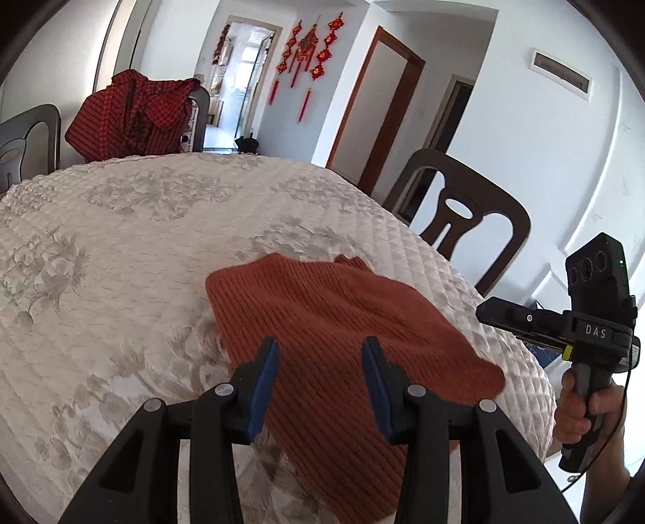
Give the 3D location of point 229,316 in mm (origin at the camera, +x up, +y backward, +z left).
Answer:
(-27, -162, 61)

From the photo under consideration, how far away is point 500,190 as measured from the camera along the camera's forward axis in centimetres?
48.6

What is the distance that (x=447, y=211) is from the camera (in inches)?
23.55

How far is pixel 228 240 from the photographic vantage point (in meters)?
0.272

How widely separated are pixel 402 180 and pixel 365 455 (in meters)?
0.709

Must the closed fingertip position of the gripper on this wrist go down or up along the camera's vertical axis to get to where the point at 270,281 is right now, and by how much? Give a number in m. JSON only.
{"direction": "up", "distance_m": 0.032}

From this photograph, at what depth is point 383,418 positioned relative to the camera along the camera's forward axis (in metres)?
0.081

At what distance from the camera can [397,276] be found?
320 millimetres

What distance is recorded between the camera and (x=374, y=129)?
258.6 centimetres

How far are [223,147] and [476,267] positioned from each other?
11.447 ft

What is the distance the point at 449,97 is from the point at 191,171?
9.772ft

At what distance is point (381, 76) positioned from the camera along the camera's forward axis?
6.663 feet

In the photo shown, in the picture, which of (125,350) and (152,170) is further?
(152,170)

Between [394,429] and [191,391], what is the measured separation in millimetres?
131

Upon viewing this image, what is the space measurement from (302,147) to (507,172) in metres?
1.994

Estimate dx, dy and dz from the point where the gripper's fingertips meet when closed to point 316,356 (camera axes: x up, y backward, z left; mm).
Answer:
(-14, -16, 0)

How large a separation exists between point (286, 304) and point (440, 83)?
3176mm

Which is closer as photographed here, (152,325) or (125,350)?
(125,350)

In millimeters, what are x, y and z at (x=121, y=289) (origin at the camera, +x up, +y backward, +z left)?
(-11, -172, 176)

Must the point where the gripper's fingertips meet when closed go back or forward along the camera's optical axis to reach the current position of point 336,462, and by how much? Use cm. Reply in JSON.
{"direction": "back", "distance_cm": 2.6}

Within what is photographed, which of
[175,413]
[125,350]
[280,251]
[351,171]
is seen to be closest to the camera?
[175,413]

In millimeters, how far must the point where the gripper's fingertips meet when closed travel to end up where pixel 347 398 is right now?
39

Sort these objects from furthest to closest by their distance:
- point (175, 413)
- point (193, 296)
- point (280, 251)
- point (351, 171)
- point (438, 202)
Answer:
point (351, 171) → point (438, 202) → point (280, 251) → point (193, 296) → point (175, 413)

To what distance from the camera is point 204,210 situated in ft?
0.999

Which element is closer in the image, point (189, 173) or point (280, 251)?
point (280, 251)

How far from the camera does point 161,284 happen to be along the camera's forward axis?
19.4 cm

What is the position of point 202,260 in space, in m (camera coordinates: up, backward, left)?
(0.016, -0.234, 0.117)
